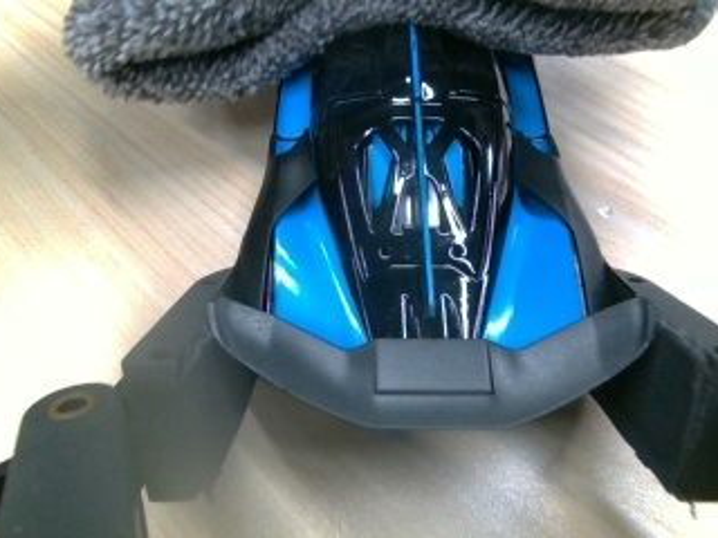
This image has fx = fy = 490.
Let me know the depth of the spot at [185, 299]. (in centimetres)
Around 7.6 centimetres.
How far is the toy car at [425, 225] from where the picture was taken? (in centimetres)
The camera is 7.9 centimetres from the toy car at [425, 225].
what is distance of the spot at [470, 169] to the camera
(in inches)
Somewhere near 3.3 inches.
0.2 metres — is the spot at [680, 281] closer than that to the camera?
Yes
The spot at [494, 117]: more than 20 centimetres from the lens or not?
No
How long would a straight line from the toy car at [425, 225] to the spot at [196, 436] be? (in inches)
About 1.8 inches, straight-line.
